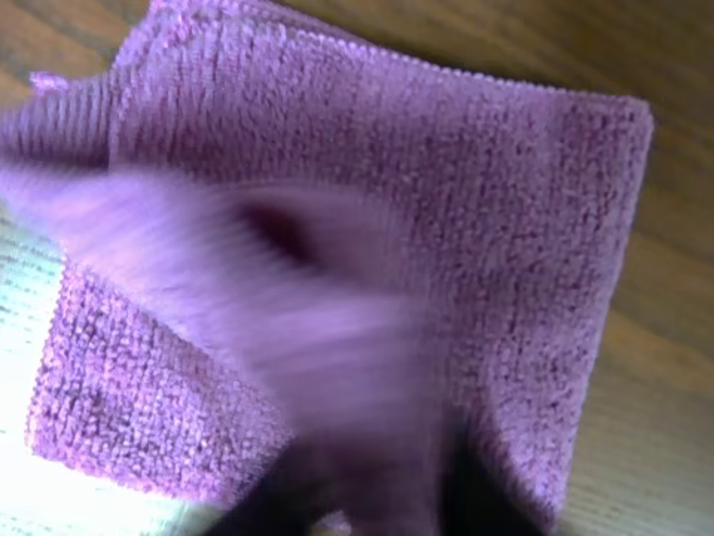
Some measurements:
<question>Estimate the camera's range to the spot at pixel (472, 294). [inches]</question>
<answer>The spot at pixel (472, 294) sits about 5.8 inches away.</answer>
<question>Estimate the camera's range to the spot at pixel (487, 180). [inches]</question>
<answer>The spot at pixel (487, 180) sits about 5.7 inches away.</answer>
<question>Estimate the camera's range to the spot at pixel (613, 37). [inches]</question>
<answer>The spot at pixel (613, 37) sits about 5.8 inches away.</answer>
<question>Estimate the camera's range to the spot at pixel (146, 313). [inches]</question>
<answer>The spot at pixel (146, 313) sits about 5.6 inches away.</answer>
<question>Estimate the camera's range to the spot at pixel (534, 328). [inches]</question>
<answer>The spot at pixel (534, 328) sits about 6.0 inches away.</answer>
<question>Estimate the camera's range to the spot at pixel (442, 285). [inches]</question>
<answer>The spot at pixel (442, 285) sits about 5.7 inches away.</answer>
